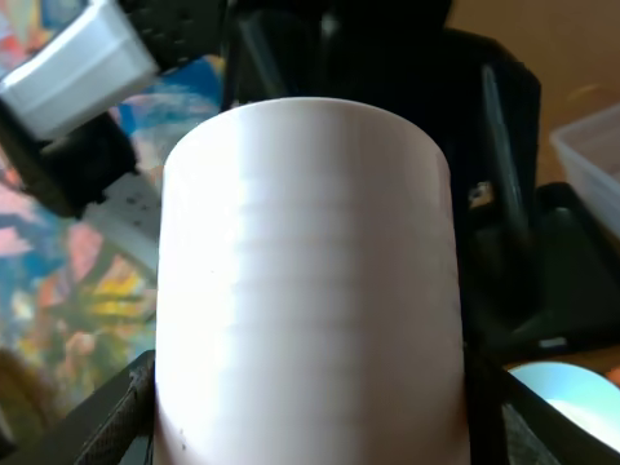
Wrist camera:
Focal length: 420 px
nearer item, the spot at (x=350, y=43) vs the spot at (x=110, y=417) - the spot at (x=110, y=417)
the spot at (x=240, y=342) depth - 3 inches
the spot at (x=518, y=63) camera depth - 5 inches
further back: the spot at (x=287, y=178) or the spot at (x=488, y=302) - the spot at (x=488, y=302)
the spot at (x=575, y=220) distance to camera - 22 inches
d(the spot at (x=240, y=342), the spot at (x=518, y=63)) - 5 inches
